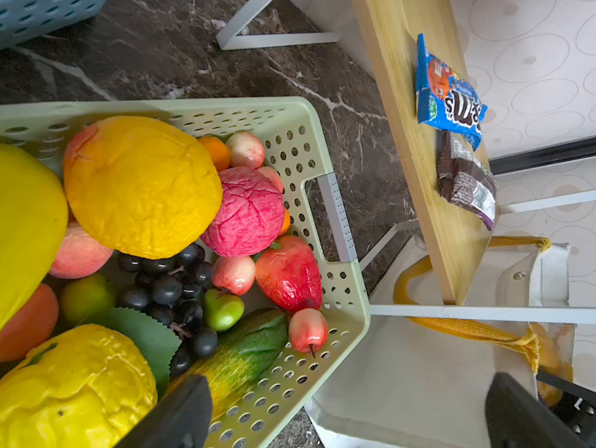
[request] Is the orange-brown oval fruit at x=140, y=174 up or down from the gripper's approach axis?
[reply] up
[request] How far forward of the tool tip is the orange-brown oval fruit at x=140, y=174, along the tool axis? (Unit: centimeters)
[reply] 8.1 centimeters
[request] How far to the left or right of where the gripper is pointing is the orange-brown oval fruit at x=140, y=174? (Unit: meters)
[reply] left: 0.096 meters
